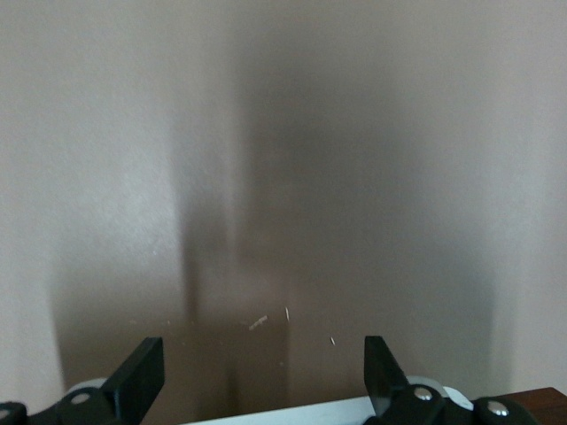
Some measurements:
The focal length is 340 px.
Prompt: From where the camera is, is pixel x=315, y=254 the more distant one compared to the white handle at x=292, y=412?
Response: yep

Prompt: What is the Euclidean distance between pixel x=325, y=54 and the white handle at x=292, y=412?
Response: 23.6 cm

Prompt: Depth of pixel x=367, y=146 from the viewer?
Response: 26.7 cm

Prompt: Compare pixel x=553, y=251 with pixel x=325, y=54: which one is closer to the camera?
Response: pixel x=325, y=54

Prompt: Judge whether pixel x=290, y=24 lies more than 44 cm away from the camera.
Response: nope

Prompt: Please tell me the depth of pixel x=405, y=181 as seen from the camera.
Response: 27.6 cm

Prompt: What's the distance to pixel x=249, y=263 from the camera position?
Response: 26.4 cm

Prompt: Length of the straight line joining pixel x=290, y=24 and pixel x=553, y=251?
Response: 30.4 cm

